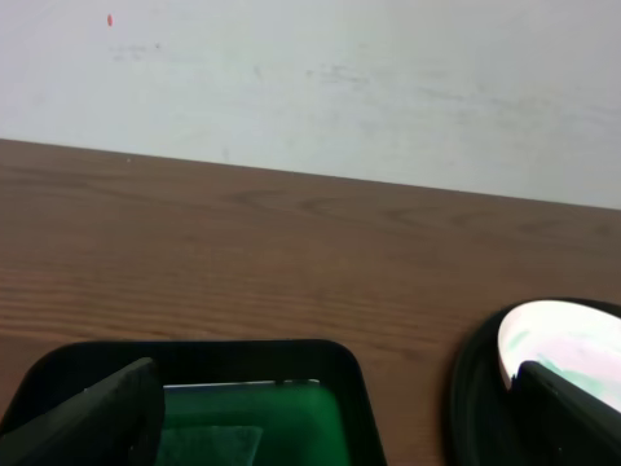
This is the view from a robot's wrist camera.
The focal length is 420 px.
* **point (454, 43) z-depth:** 536 mm
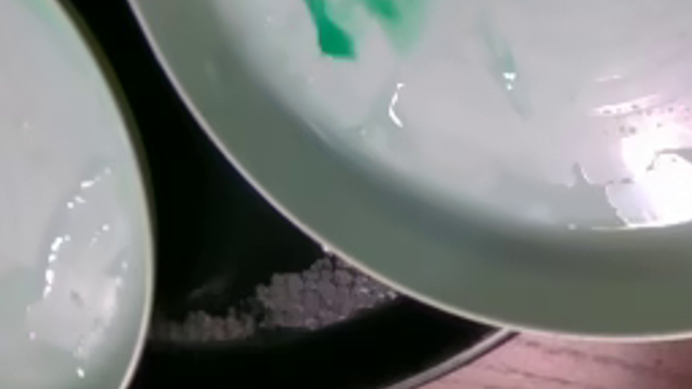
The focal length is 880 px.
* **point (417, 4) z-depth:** 183 mm
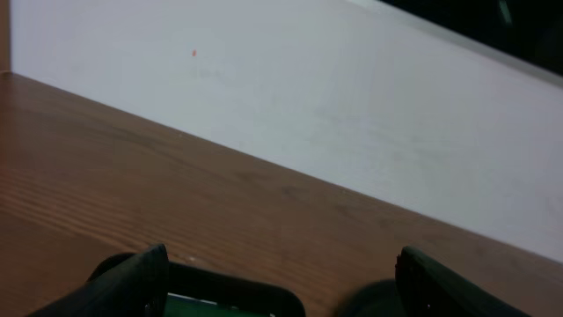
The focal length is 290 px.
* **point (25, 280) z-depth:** 245 mm
